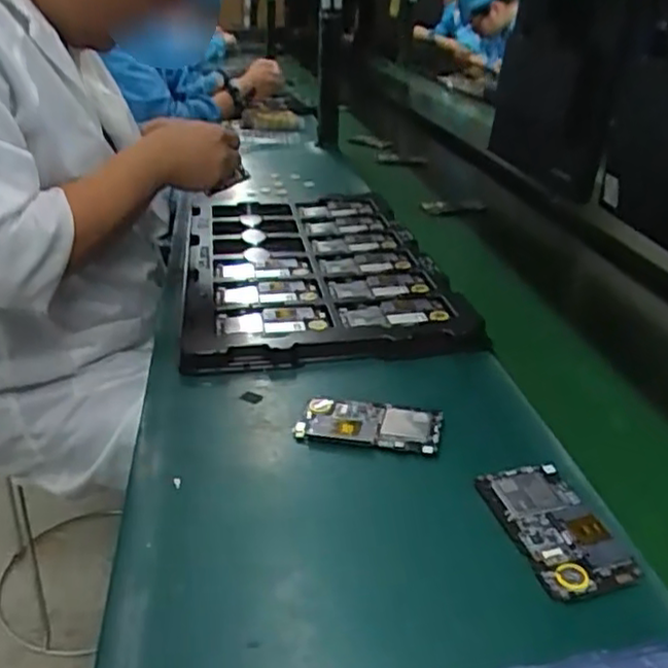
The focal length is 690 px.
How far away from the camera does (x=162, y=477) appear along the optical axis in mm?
569

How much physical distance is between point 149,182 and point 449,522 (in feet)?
1.793

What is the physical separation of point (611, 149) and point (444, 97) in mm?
1148

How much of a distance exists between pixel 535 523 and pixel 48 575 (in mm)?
1162

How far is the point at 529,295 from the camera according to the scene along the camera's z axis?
49.03 inches

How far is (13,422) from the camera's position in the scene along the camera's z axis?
90.6cm

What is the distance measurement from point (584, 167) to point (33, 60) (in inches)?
30.81

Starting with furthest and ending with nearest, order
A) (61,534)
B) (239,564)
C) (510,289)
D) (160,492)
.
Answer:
1. (61,534)
2. (510,289)
3. (160,492)
4. (239,564)

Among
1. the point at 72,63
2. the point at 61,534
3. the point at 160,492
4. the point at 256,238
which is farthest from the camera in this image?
the point at 61,534

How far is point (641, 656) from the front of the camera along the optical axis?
370 millimetres

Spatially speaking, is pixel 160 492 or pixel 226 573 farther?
pixel 160 492

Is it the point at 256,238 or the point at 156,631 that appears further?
the point at 256,238

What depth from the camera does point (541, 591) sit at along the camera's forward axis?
0.453m

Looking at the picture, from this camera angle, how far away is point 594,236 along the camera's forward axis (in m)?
1.118

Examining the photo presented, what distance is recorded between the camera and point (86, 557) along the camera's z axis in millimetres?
1401

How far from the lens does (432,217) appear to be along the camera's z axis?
48.50 inches

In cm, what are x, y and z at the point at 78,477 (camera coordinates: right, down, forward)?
(-34.6, 19.4, 94.3)

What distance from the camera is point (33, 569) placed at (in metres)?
1.363

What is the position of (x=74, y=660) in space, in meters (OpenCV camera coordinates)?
(-0.462, 0.582, 1.238)

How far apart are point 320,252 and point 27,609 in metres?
0.923

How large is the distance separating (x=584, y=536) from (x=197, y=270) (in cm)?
59.9

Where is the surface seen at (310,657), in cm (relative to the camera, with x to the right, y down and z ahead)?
(-1.4, 19.3, 41.3)

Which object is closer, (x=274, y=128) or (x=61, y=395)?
(x=61, y=395)
